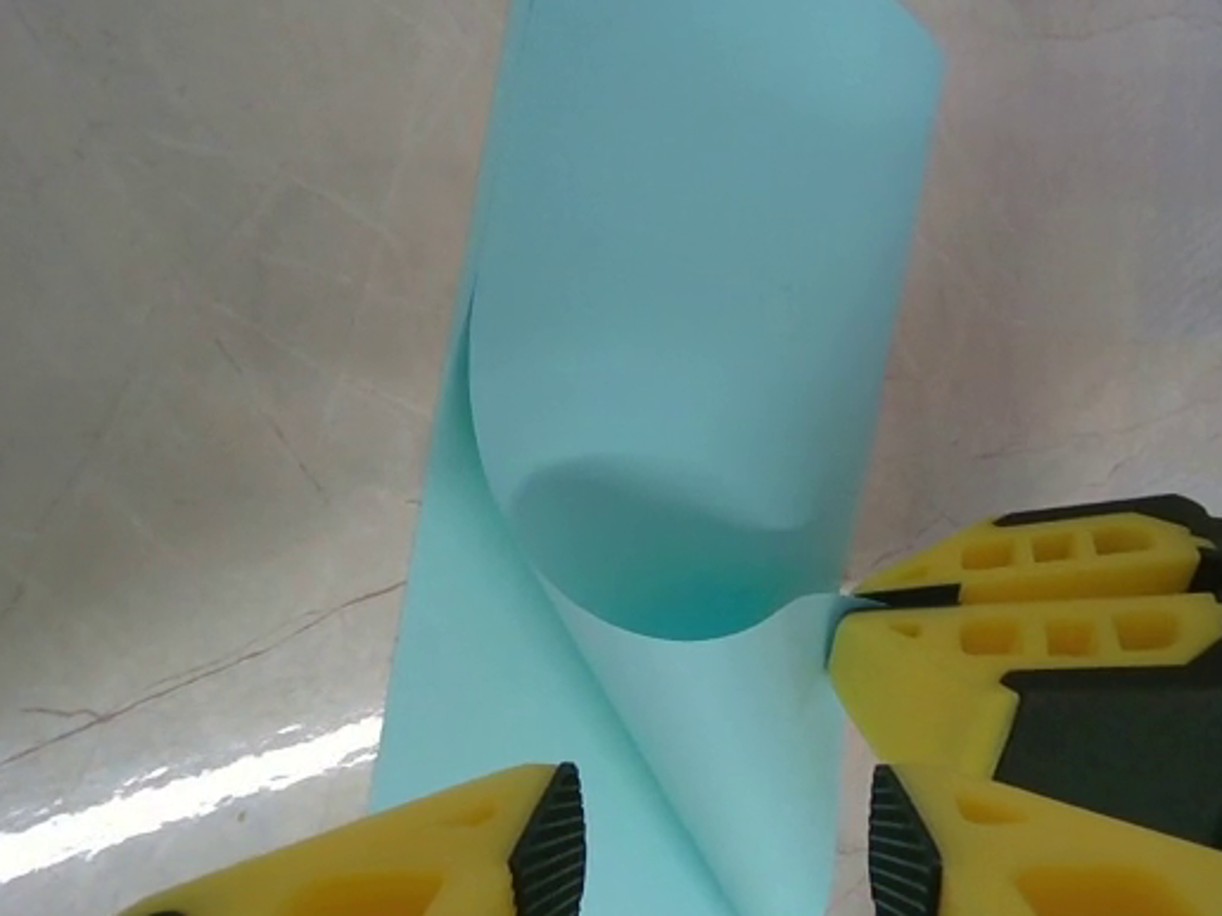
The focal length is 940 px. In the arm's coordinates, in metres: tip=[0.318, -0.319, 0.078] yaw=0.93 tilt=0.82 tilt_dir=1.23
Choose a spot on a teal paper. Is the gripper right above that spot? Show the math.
Teal paper: at (717, 100)
Spot straight below the gripper: (431, 641)
Gap right in the picture ≈ 0.054 m
Gap up in the picture ≈ 0.076 m
Picture right, in the arm's axes = (cos(yaw), sin(yaw)) = (cos(0.93), sin(0.93)) = (0.598, 0.802)
Picture up, in the arm's axes = (-sin(yaw), cos(yaw)) = (-0.802, 0.598)
Move = gap right × picture right + gap up × picture up = 0.054 × (0.598, 0.802) + 0.076 × (-0.802, 0.598) = (-0.029, 0.089) m
Target = tip + move = (0.318, -0.319) + (-0.029, 0.089) = (0.289, -0.230) m
Length of the move = √((-0.029)² + 0.089²) = 0.094 m
Lined up (within 0.02 m)? 0.094 ≥ 0.02, so no
